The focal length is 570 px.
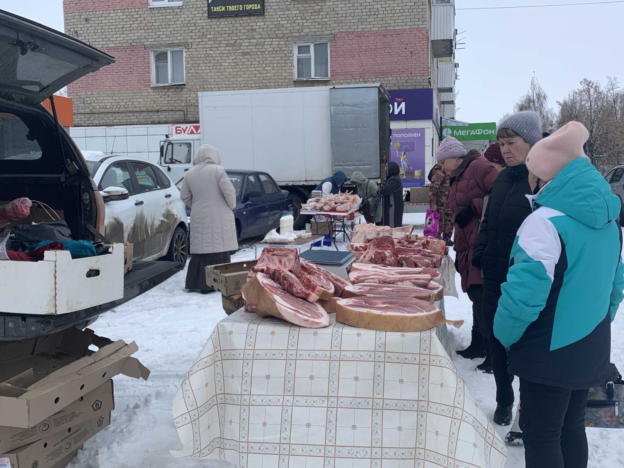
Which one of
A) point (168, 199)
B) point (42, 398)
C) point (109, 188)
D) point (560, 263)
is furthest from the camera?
point (168, 199)

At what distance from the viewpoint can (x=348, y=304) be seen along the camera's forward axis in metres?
2.72

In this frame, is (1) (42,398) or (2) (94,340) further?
(2) (94,340)

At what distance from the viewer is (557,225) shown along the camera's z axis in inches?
92.8

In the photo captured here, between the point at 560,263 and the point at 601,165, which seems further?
the point at 601,165

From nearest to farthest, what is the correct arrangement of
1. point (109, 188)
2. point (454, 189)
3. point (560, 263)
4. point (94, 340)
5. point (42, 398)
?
1. point (560, 263)
2. point (42, 398)
3. point (94, 340)
4. point (454, 189)
5. point (109, 188)

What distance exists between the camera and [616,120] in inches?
1281

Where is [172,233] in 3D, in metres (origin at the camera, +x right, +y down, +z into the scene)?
(-2.09, -0.01, 8.65)

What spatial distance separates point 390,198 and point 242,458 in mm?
9155

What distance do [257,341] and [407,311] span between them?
2.29 ft

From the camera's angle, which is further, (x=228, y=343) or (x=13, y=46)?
(x=13, y=46)

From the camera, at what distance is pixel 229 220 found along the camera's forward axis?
24.6 feet

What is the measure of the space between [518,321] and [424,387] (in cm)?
50

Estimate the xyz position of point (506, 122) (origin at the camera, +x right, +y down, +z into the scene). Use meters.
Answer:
(1.24, -0.71, 3.56)

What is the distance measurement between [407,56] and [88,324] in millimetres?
16790

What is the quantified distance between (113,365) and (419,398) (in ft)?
6.41

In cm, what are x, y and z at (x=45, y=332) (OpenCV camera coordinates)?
(-139, 51, 304)

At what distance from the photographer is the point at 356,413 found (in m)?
2.52

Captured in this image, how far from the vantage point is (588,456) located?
10.9 feet

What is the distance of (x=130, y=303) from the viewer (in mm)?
7355

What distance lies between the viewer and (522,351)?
252cm

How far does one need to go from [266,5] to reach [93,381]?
1821cm

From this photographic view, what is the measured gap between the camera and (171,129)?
58.9ft
